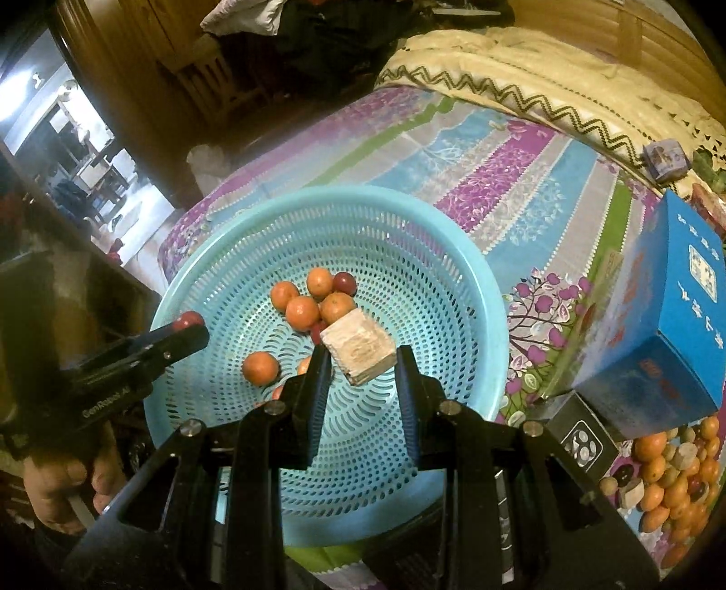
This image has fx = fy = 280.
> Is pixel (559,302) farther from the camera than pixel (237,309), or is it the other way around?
Pixel (237,309).
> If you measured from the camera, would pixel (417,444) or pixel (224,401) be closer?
Pixel (417,444).
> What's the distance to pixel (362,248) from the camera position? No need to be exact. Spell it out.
Thirty-three centimetres.
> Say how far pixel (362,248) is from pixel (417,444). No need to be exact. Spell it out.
Twenty-eight centimetres.
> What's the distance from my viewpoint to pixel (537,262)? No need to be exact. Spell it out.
Thirty-one centimetres.
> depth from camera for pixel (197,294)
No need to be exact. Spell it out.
Thirty centimetres.
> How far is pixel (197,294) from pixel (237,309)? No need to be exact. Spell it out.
Six centimetres.
